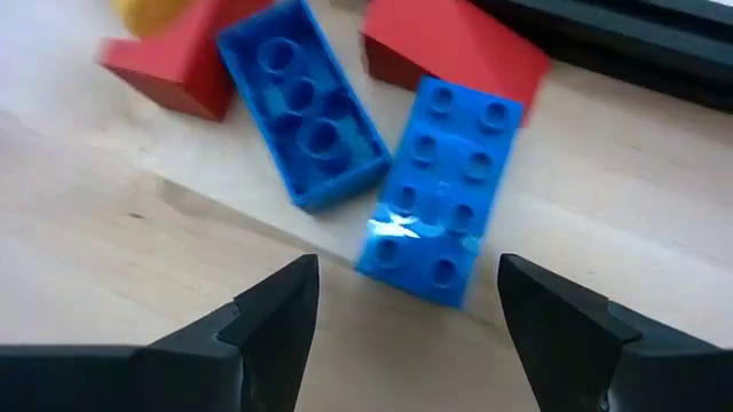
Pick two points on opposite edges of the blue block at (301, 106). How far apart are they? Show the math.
Real size: about 3.1 cm
Edges: (259, 127), (348, 83)
Apparent size = sqrt((348 - 259)^2 + (127 - 83)^2) = 99 px
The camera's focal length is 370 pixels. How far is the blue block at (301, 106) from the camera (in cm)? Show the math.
Distance from the camera = focal length * real size / apparent size = 370 * 3.1 / 99 = 11.6 cm
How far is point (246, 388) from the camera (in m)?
0.061
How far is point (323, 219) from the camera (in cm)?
12.9
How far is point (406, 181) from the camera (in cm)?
10.8
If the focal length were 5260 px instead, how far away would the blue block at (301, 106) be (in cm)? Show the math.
Distance from the camera = focal length * real size / apparent size = 5260 * 3.1 / 99 = 164.7 cm
